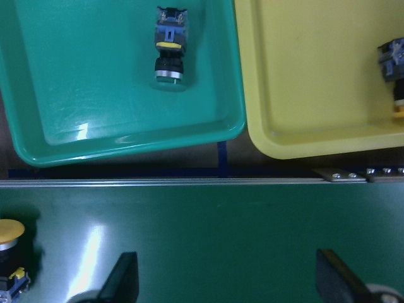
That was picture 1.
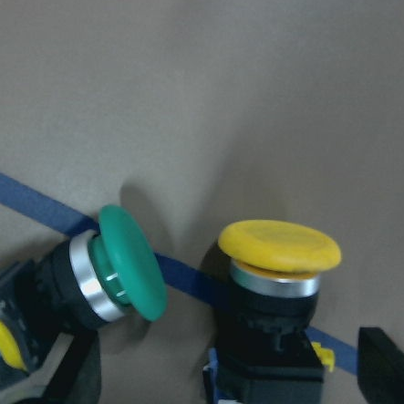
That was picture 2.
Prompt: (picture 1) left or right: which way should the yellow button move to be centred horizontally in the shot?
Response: Right.

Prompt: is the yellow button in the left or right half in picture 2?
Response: Right.

